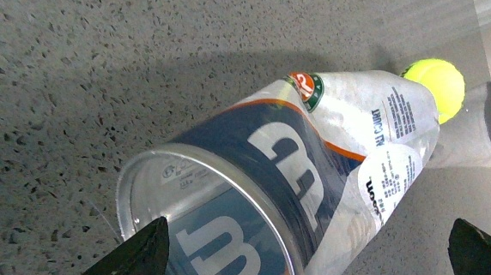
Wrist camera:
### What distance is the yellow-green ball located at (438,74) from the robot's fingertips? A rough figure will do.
Around 11 inches to the yellow-green ball located at (438,74).

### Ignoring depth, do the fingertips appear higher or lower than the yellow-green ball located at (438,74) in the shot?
In the shot, the fingertips appear lower than the yellow-green ball located at (438,74).

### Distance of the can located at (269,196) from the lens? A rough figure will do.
4 inches or so.

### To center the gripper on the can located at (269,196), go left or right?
Left!

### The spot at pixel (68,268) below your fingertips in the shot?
Yes.

